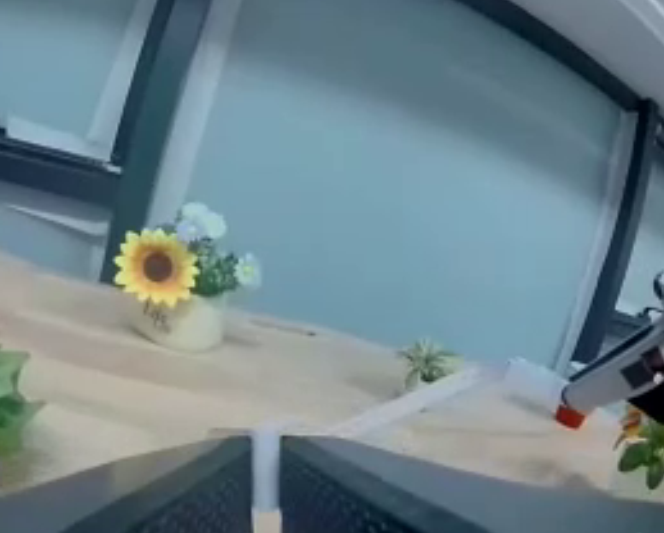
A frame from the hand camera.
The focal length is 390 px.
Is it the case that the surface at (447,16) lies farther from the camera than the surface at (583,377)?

Yes

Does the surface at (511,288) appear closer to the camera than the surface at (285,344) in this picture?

No

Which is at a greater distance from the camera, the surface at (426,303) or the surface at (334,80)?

The surface at (426,303)

